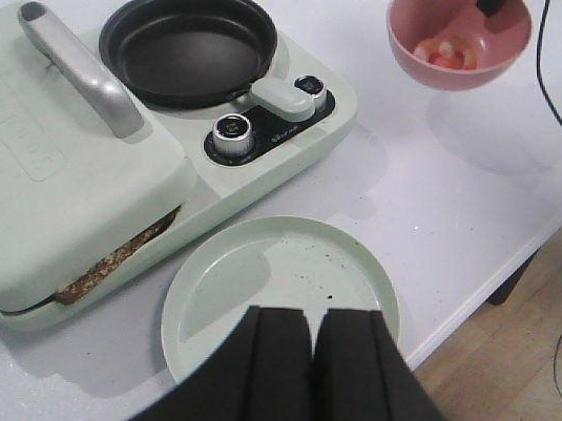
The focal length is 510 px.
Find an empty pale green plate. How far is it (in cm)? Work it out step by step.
Location: (274, 273)
Edges: (162, 312), (380, 265)
Size in the image = √((380 - 162)² + (312 - 265)²) = 223 px
Real size ≈ 18.1 cm
Depth = focal length × real size / size in the image = 510 × 18.1 / 223 = 41.4 cm
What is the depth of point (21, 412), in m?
0.373
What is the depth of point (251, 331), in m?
0.103
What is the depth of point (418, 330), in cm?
42.3
